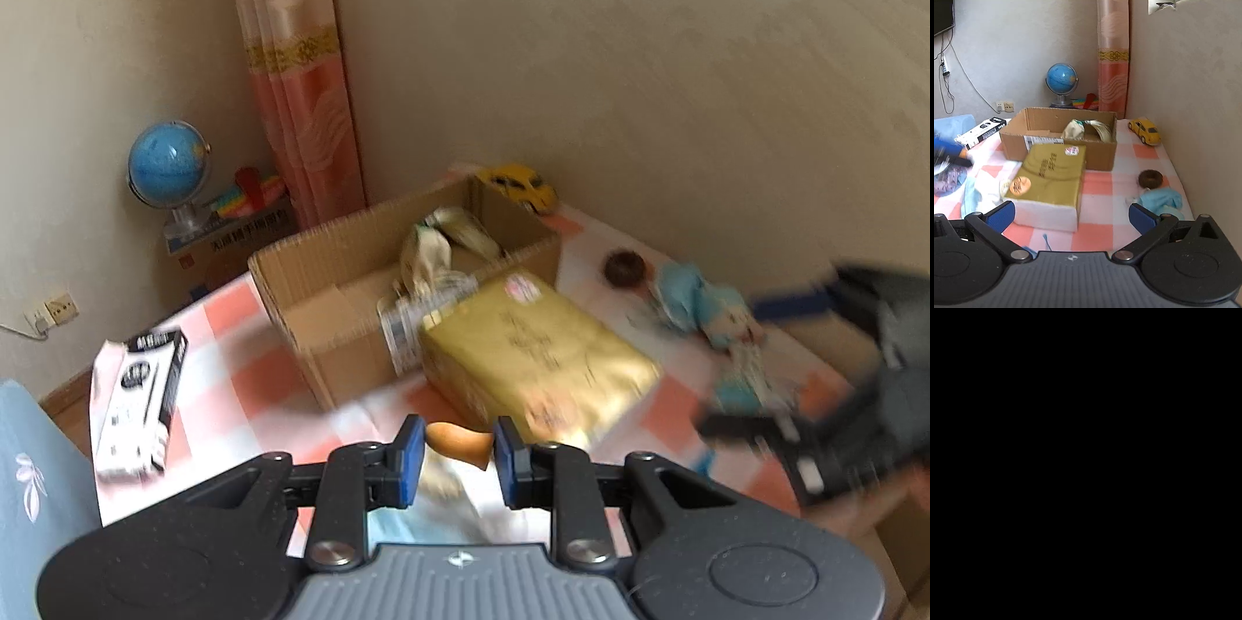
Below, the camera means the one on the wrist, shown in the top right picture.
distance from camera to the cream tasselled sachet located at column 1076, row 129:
356 mm.
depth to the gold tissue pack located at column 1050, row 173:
236 mm.
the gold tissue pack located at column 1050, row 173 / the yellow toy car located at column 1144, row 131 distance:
277 mm.
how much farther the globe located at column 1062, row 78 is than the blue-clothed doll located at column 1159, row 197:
790 mm.
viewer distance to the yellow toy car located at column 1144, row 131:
419 mm.
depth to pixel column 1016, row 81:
1217 mm.
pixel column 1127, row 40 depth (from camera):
715 mm.
